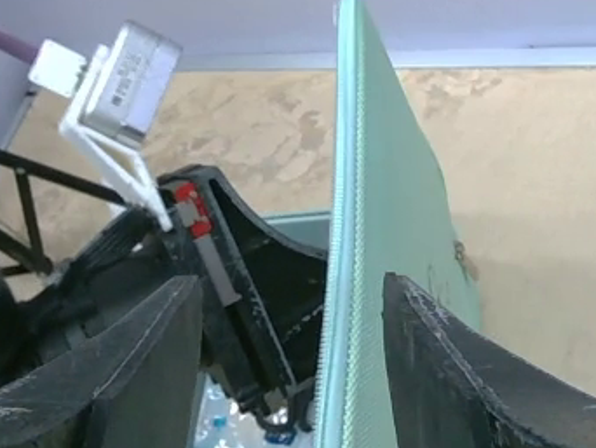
How far into the scene is point (x=521, y=262), counting from the camera in m? Digits only. 0.526
I'd like the distance from the camera to point (x=584, y=415). (in m) Digits only. 0.074
what is distance of point (x=469, y=265) to the camera
(in m) Digits only. 0.532
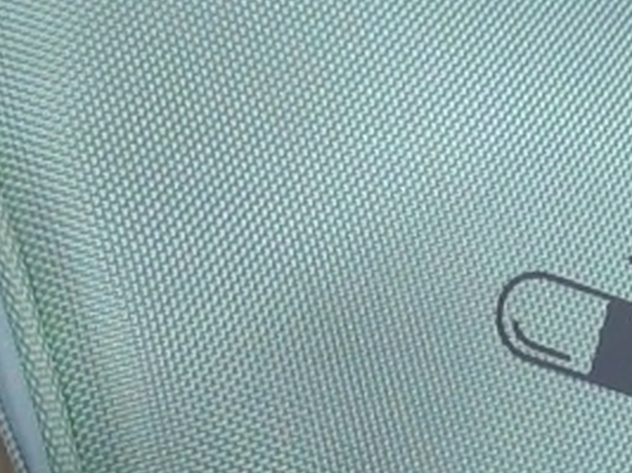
How far into the scene is point (x=555, y=197), counting from the camera in m? Digits only. 0.174
I'd like the distance from the camera to point (x=259, y=195). (in m) Digits only. 0.159
what is distance of point (x=204, y=13) to the camera
(in m) Digits only. 0.169
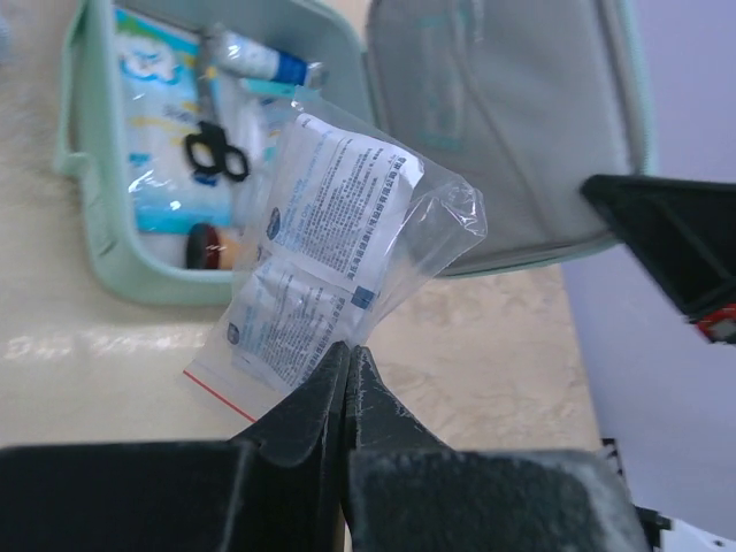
How far into the scene is point (x=428, y=61), counting from the camera in m? Digits only. 0.320
I'd like the distance from the camera to point (x=658, y=186). (in m) Digits only. 0.215
what is distance of point (x=459, y=288) to the camera
(in m) Digits only. 0.569
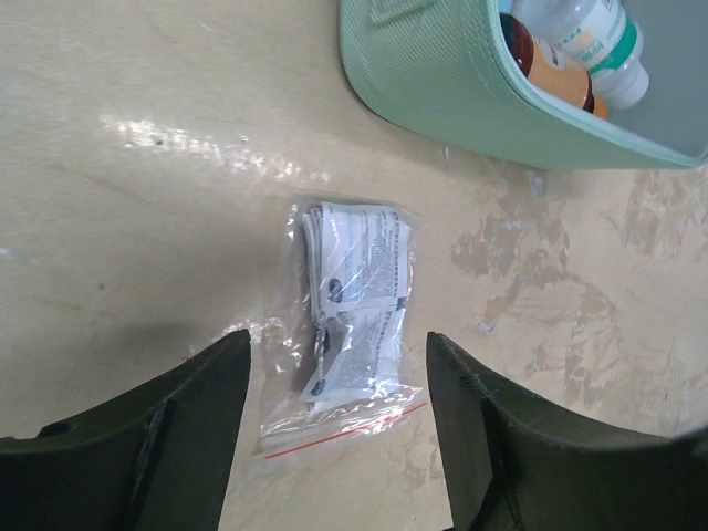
How far into the scene is point (x=172, y=455), counting from the camera in m? Digits only. 0.086
I'd like the distance from the camera to point (x=271, y=318). (in m) Digits only. 0.191
what is distance of point (x=472, y=418) to the camera
(in m) Digits only. 0.094
